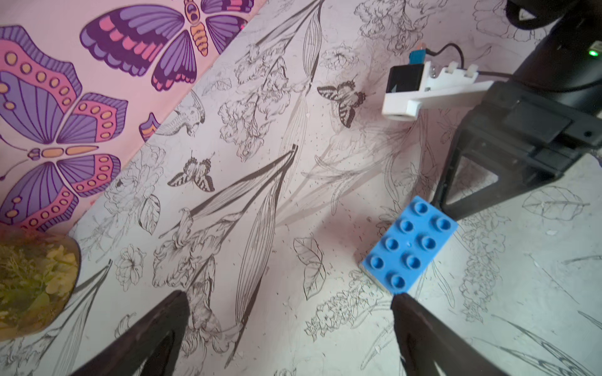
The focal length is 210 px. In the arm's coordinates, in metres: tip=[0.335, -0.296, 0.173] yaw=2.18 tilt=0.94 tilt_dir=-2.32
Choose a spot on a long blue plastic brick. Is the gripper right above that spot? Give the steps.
Long blue plastic brick: pixel (396, 263)
Spot straight below the gripper: (331, 296)
Offset right in the picture: about 0.058 m
Offset up in the picture: about 0.022 m
Picture right, in the arm's axes = (cos(yaw), sin(yaw)) = (cos(2.18), sin(2.18)) = (-0.572, 0.820)
Picture up, in the arm's axes = (-sin(yaw), cos(yaw)) = (-0.820, -0.572)
Move = offset right * picture right + offset up * picture up = 0.058 * (-0.572, 0.820) + 0.022 * (-0.820, -0.572) = (-0.051, 0.035) m
New position = tip + move = (0.335, -0.296) + (-0.051, 0.035) = (0.284, -0.261) m
Distance to move = sqrt((-0.051)^2 + 0.035^2) = 0.062 m
Lined up (within 0.02 m)? 0.062 >= 0.02, so no
